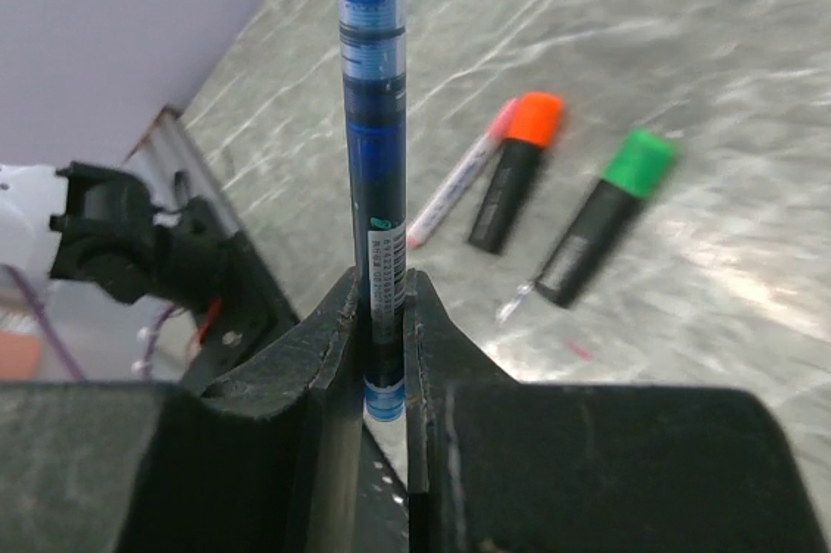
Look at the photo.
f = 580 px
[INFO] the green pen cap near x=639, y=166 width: 26 millimeters
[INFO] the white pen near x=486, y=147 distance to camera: 387 millimeters
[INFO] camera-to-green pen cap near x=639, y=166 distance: 307 millimeters
